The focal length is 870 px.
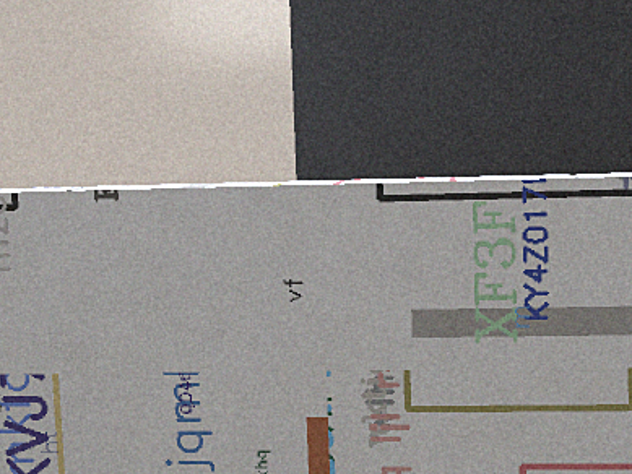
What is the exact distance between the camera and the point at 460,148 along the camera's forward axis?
0.60 m

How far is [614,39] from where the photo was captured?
22.42 inches

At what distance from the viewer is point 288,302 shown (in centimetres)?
25.4

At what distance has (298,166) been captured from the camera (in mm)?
623

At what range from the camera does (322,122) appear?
0.61 m
